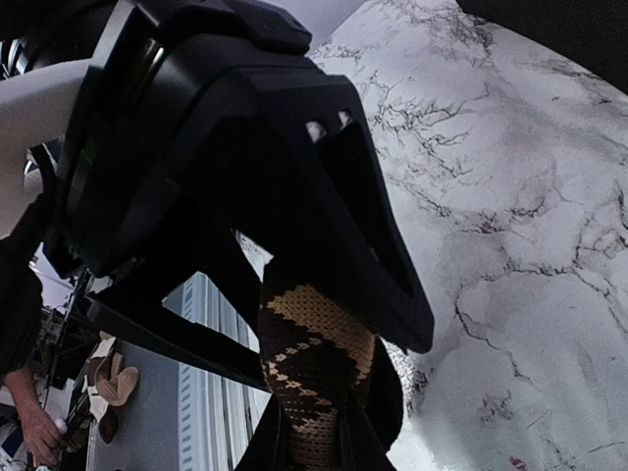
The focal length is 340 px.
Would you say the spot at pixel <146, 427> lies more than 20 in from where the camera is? Nope
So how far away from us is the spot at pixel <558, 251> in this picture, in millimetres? 122
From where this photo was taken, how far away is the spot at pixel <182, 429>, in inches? 10.7
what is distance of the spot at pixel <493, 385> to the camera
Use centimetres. 11.9
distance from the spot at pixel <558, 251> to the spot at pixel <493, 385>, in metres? 0.066
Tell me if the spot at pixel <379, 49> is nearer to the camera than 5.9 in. Nope
